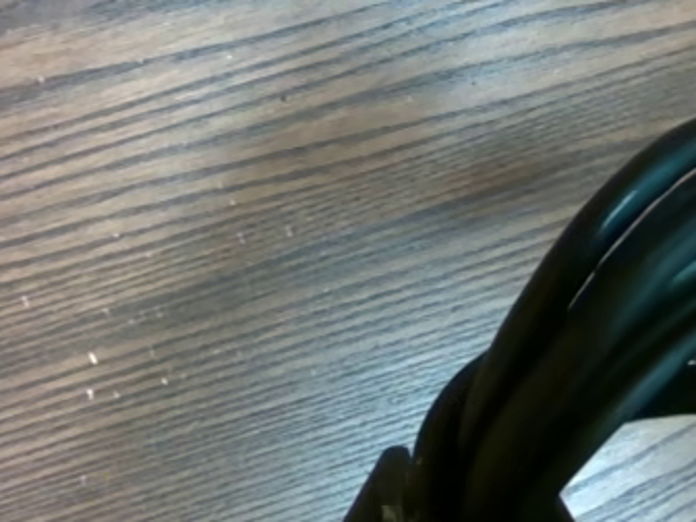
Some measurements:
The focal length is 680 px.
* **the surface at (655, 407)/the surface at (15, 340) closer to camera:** The surface at (655, 407)
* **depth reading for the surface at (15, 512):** 216 mm
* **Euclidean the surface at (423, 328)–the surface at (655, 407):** 117 mm
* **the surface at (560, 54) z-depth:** 174 mm
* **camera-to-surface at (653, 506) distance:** 212 mm
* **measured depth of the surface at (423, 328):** 197 mm
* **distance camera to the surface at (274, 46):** 177 mm
